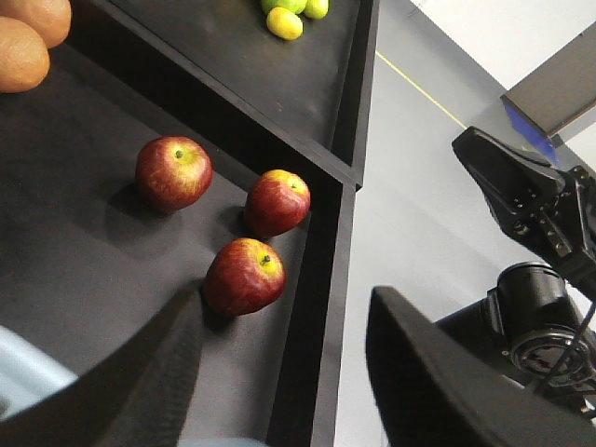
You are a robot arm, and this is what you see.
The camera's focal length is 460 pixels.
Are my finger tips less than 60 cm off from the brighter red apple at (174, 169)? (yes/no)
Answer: yes
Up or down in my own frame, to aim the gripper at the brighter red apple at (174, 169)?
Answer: down
